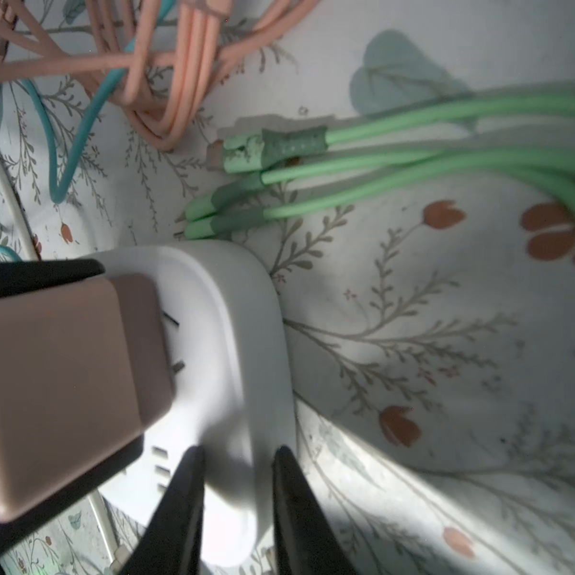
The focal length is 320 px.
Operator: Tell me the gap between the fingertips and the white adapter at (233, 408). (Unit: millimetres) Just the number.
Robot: 19
